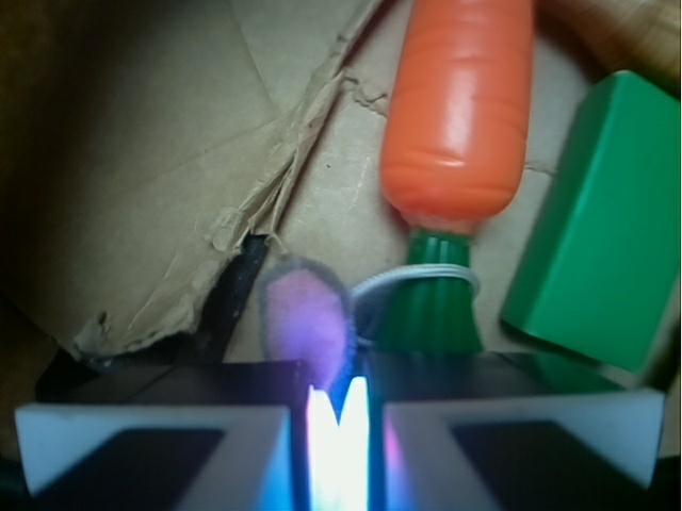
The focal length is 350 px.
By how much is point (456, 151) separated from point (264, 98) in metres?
0.054

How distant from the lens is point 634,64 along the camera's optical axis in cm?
7.2

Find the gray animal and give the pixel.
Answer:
[304,319]

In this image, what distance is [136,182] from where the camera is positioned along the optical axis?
0.096 meters

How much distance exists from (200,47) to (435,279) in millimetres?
89

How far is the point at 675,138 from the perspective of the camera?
6.8cm

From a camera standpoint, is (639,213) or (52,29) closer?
(639,213)

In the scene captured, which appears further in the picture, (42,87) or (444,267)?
(42,87)

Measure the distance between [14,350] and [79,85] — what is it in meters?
0.079

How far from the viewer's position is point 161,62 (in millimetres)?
97

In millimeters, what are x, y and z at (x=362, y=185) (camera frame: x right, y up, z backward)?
(10, 19, -89)

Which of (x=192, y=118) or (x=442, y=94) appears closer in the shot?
(x=442, y=94)

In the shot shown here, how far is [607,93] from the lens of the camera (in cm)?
7.3

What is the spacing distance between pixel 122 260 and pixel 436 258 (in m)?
0.082

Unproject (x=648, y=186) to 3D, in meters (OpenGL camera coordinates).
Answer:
(0.069, 0.016, -0.069)

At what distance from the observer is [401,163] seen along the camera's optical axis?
7.1 cm

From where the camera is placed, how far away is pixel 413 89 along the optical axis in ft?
0.231

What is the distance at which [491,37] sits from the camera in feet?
0.215
